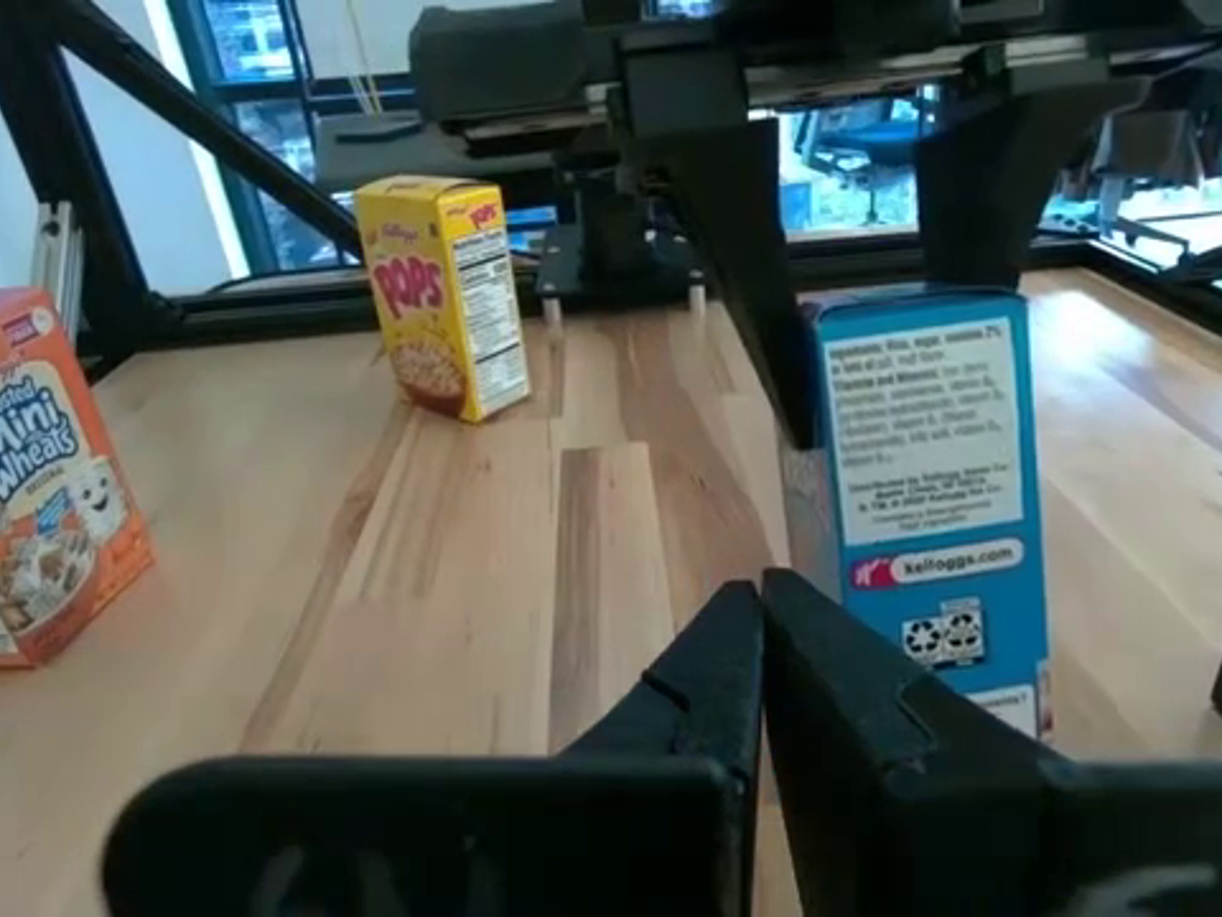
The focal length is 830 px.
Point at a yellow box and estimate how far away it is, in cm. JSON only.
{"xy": [428, 217], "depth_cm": 41.1}
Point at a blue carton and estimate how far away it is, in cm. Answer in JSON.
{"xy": [915, 531], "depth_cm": 17.0}
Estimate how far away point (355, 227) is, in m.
0.585
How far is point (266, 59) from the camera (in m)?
3.076
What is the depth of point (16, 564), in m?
0.289
